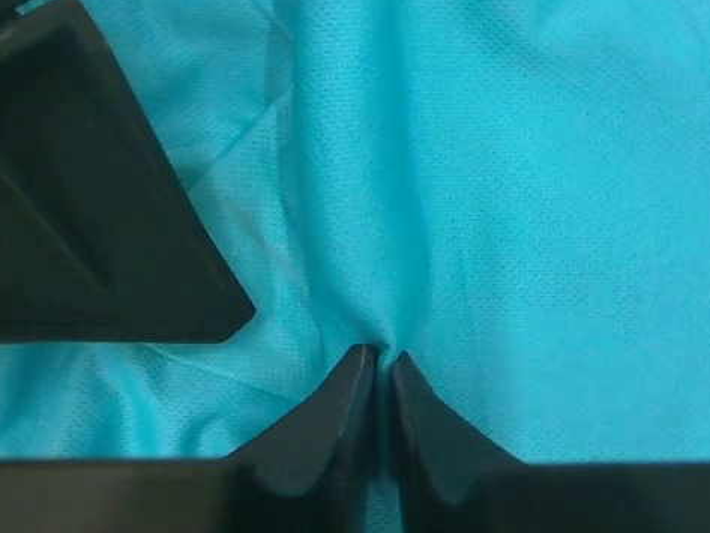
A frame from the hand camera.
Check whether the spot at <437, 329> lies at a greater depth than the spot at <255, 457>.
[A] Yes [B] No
A
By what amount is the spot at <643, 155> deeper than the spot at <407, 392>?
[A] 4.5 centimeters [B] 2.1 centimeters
A
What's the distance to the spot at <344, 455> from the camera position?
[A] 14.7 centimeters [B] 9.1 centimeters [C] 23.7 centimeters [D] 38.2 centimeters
B
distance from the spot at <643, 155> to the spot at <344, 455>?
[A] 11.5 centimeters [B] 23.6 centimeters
A
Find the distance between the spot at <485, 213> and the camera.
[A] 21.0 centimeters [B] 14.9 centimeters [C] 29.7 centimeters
B
